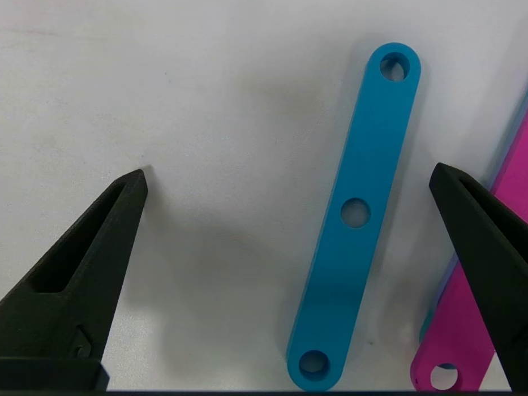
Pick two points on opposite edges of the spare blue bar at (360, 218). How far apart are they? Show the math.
Physical size ~ 1.8 cm
Opposite edges: (326, 209), (381, 224)
Size in the image = sqrt((381 - 326)**2 + (224 - 209)**2) = 57 px
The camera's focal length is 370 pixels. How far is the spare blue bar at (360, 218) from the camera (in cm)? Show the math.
Distance from the camera = focal length * physical size / size in the image = 370 * 1.8 / 57 = 11.7 cm
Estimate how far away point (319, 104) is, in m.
0.129
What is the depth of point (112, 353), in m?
0.125
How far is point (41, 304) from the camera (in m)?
0.074
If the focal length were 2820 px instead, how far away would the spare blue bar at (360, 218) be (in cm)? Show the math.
Distance from the camera = focal length * physical size / size in the image = 2820 * 1.8 / 57 = 89.1 cm
